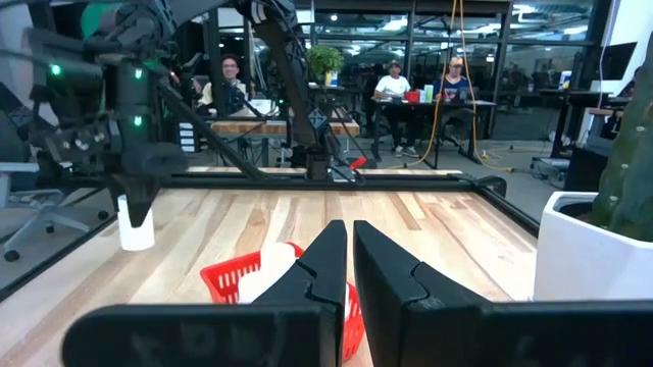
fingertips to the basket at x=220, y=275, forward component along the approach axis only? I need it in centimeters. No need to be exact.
19 centimeters.

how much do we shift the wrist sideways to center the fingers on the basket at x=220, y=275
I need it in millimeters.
Left: 117 millimeters.

